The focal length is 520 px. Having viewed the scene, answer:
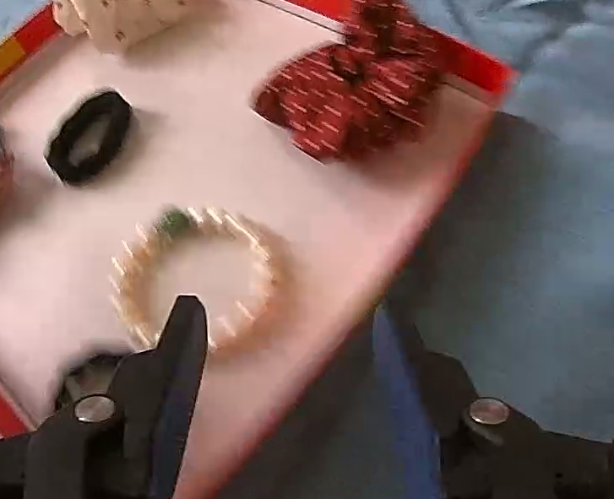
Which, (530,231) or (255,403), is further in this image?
(530,231)

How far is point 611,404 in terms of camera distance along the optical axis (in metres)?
0.181

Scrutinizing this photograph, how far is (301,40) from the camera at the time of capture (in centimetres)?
27.4

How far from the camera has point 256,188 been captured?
230 millimetres

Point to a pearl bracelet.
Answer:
[200,280]

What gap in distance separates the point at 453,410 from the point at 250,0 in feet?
0.934

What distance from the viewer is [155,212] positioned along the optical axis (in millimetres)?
228

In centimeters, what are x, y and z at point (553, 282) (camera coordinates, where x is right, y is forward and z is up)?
(10.6, 20.6, -1.7)

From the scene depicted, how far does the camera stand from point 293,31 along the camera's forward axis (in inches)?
10.92

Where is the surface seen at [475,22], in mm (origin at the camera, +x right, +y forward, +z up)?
(103, 279, 134)

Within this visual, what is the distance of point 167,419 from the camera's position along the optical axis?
0.083 meters

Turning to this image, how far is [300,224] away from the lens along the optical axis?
0.725 feet

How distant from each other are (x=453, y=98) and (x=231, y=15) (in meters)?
0.142

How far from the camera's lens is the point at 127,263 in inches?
8.28

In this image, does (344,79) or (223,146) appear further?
(223,146)

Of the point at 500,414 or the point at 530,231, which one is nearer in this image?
the point at 500,414

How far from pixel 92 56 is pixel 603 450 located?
31.5cm

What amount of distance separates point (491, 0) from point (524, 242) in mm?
172
